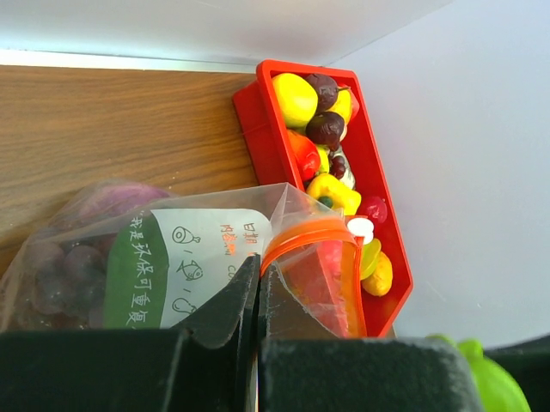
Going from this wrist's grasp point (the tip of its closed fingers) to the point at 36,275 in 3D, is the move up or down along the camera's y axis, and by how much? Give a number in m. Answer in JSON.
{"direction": "down", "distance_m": 0.025}

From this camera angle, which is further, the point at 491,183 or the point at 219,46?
the point at 491,183

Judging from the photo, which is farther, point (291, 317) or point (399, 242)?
point (399, 242)

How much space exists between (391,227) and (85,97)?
53.9cm

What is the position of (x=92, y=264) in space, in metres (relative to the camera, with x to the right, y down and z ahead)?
(-0.138, 0.041, 0.244)

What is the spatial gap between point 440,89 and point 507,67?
0.106 metres

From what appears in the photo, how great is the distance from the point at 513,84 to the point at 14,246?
71.5cm

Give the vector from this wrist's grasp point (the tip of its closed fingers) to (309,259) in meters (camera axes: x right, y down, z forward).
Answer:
(0.022, 0.000, 0.014)

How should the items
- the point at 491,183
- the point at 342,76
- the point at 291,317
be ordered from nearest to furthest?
the point at 291,317 < the point at 342,76 < the point at 491,183

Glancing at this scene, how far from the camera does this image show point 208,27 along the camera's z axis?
0.381 m

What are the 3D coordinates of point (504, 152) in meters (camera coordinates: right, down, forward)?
(0.403, -0.102, 0.597)

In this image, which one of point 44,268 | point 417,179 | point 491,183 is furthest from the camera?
point 417,179

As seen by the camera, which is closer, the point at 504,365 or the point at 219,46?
the point at 504,365

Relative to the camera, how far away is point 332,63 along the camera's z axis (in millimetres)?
715

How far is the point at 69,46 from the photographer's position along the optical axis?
0.319 metres

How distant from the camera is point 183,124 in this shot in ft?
1.292

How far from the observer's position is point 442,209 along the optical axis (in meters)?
0.684

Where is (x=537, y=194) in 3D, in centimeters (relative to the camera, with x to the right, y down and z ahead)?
(45.7, -2.6, 58.9)

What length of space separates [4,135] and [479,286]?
0.792 m

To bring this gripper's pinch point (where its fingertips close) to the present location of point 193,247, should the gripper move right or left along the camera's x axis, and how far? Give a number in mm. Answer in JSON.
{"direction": "left", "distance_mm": 36}

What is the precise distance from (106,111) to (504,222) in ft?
2.229

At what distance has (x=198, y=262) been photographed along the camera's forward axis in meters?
0.170

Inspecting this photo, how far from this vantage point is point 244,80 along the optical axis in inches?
19.42

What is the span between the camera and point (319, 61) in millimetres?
671

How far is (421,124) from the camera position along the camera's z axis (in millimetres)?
658

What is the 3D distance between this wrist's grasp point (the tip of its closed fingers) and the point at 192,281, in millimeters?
42

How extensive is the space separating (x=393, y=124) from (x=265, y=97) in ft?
1.235
